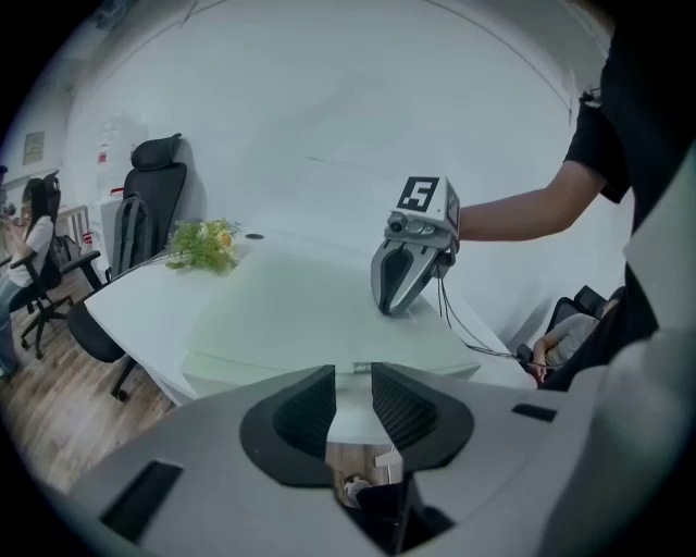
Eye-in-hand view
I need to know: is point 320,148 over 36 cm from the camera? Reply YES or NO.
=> YES
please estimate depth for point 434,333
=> 18.7 cm
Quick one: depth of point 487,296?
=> 77.3 cm
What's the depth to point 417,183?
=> 20.1 cm
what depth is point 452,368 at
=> 14.4 cm
